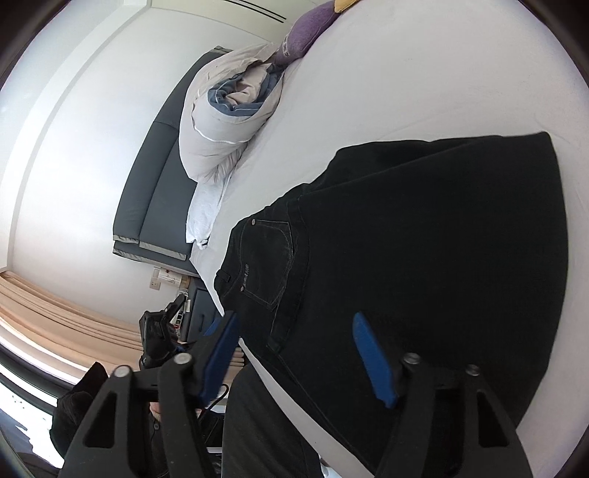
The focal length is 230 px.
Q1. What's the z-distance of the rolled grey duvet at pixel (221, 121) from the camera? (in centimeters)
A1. About 63.6 centimeters

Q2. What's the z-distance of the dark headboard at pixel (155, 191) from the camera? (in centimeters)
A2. About 127.6 centimeters

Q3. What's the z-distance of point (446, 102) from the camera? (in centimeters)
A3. About 12.6 centimeters

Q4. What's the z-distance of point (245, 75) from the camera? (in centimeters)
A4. About 70.9 centimeters

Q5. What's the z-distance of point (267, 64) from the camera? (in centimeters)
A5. About 79.0 centimeters

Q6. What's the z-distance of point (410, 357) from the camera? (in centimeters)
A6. About 7.0 centimeters

